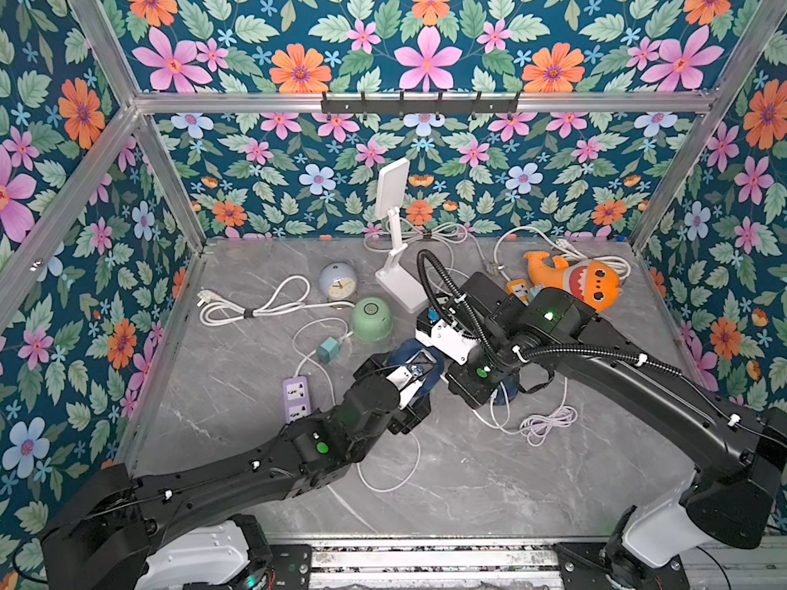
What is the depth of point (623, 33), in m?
0.86
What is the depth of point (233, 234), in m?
1.25
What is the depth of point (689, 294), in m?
1.07
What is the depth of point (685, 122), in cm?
99.7
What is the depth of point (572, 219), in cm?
122.0
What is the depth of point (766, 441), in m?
0.41
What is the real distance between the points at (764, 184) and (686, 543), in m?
0.67
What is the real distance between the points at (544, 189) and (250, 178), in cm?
71.9
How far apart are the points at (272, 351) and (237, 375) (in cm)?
8.7
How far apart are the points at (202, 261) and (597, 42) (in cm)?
103.1
